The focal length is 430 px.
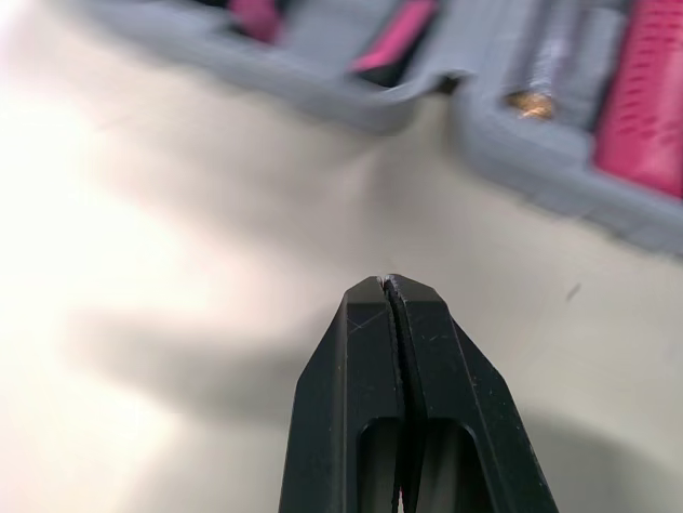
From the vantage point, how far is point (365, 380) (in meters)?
0.06

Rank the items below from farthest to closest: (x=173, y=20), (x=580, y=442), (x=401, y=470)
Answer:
(x=173, y=20) > (x=580, y=442) > (x=401, y=470)

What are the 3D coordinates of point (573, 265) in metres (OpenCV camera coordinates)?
(0.059, 0.002, 0.108)

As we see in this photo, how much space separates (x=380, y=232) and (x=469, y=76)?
0.05m

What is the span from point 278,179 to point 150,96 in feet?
0.15

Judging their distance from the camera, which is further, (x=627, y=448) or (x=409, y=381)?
(x=627, y=448)

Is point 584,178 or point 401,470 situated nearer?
point 401,470

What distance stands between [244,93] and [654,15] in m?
0.12

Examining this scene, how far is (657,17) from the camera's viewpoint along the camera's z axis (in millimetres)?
120

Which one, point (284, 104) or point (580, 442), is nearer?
point (580, 442)

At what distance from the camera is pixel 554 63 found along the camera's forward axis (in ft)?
0.38

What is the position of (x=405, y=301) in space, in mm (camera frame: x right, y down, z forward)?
(11, 8, 75)

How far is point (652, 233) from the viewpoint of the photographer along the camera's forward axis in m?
0.11

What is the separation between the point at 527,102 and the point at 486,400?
84 millimetres

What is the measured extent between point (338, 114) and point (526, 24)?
5.8 centimetres

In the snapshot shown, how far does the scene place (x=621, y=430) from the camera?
0.316 feet

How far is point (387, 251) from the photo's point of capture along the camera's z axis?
10.9 cm

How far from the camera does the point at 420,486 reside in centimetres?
6.3

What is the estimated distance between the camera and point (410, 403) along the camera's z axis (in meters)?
0.06

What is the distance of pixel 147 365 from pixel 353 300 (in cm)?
5.5

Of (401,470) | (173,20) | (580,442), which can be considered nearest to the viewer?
(401,470)

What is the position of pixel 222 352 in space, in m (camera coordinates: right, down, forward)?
(-0.028, 0.022, 0.100)

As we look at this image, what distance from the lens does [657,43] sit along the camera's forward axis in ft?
0.39
